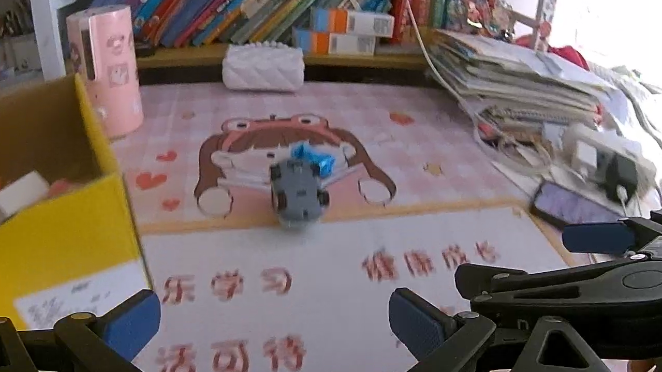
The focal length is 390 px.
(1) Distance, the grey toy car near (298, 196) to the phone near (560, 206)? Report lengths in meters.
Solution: It comes to 0.315 m.
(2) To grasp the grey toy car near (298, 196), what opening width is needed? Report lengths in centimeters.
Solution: It measures about 4.4 cm.
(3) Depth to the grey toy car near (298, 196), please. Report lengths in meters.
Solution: Roughly 0.314 m.
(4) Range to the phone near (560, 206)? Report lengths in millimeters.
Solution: It's 361 mm away.
